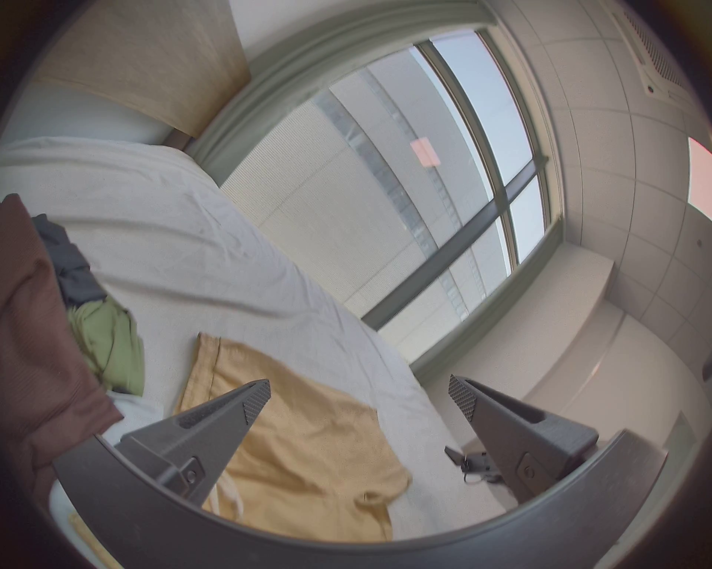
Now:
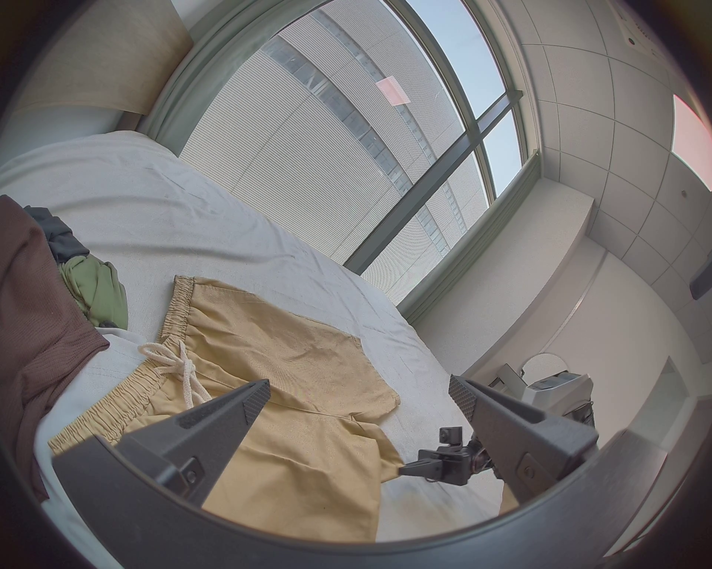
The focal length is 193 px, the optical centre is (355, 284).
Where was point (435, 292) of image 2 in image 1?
[450, 354]
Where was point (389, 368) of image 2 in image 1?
[402, 442]
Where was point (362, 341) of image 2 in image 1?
[378, 412]
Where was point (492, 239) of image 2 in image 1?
[512, 304]
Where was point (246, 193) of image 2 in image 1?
[278, 236]
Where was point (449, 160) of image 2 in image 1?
[476, 226]
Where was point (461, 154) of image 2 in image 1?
[487, 220]
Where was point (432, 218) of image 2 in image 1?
[454, 281]
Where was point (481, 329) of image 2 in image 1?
hidden
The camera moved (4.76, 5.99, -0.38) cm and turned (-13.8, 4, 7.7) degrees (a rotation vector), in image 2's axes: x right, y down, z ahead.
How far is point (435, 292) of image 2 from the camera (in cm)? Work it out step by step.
In image 1: (450, 354)
Lens distortion: too large to triangulate
Depth ≈ 201.4 cm
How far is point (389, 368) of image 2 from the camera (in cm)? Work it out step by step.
In image 1: (402, 442)
Lens distortion: too large to triangulate
Depth ≈ 58.2 cm
